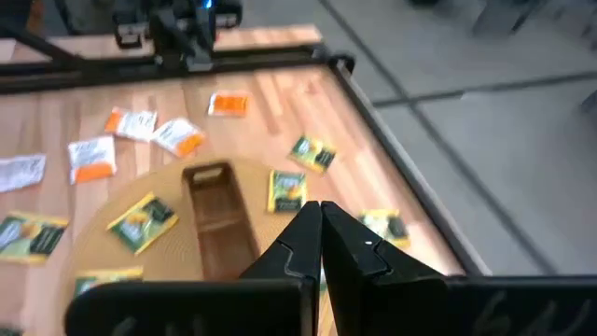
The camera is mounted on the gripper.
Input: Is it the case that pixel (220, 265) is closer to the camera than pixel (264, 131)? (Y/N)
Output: Y
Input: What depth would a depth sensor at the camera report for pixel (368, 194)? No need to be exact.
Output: 0.54 meters or so.
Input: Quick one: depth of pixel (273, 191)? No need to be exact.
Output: Its depth is about 0.51 meters.
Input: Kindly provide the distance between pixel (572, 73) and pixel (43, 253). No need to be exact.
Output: About 3.87 meters, straight-line.
